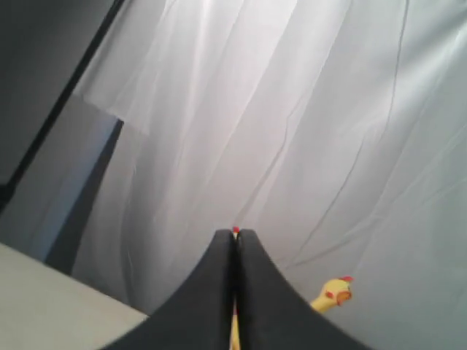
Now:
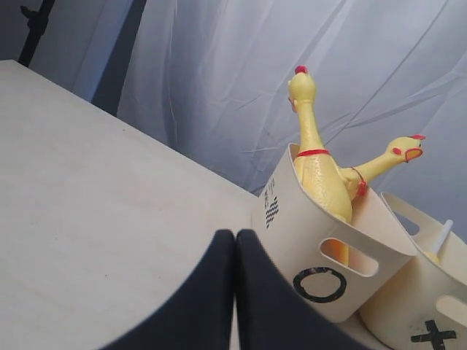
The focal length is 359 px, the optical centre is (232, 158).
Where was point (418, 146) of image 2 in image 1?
[347, 289]
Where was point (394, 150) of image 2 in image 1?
[327, 294]
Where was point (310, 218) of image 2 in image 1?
out of view
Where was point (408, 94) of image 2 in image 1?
[337, 235]
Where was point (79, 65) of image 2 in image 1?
[43, 216]
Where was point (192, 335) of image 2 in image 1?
on the gripper
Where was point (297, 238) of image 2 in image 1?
out of view
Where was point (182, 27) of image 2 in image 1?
[138, 183]
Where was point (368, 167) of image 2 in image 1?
hidden
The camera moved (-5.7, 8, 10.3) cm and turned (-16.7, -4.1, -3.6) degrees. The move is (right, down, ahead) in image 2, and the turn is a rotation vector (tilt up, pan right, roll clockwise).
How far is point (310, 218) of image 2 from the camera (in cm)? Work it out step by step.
In image 1: out of view, so can't triangulate
Estimated depth: about 43.1 cm
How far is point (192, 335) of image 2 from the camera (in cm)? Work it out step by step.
In image 1: it moves with the camera, so can't triangulate
Estimated depth: about 6.2 cm
